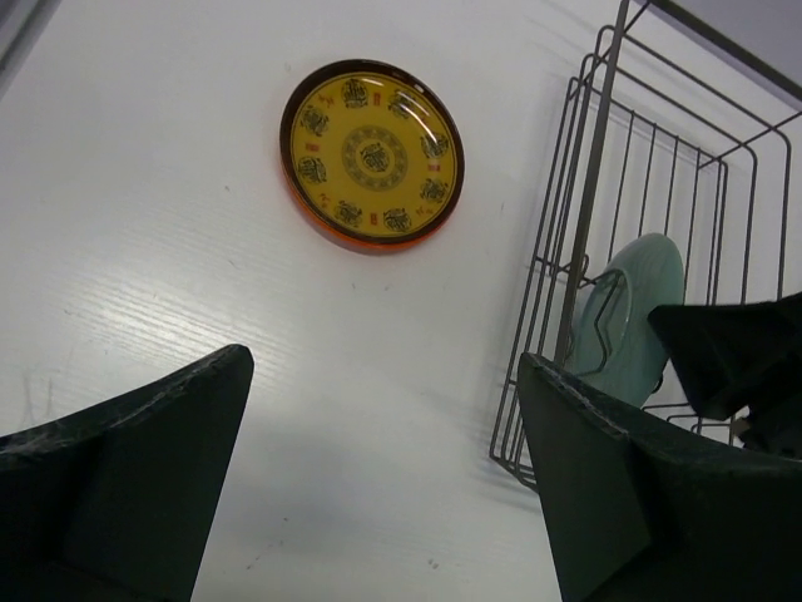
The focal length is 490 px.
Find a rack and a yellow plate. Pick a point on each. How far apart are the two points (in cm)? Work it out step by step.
Rack: at (689, 163), depth ≈ 52.7 cm
Yellow plate: at (371, 144), depth ≈ 39.4 cm
Gap in the image plane ≈ 33.6 cm
Depth gap = 52.7 - 39.4 = 13.3 cm
Distance = sqrt(gap in the image plane^2 + depth gap^2) = sqrt(33.6^2 + 13.3^2) = 36.1 cm
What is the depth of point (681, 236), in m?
0.51
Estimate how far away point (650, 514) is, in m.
0.07
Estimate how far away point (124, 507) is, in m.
0.08
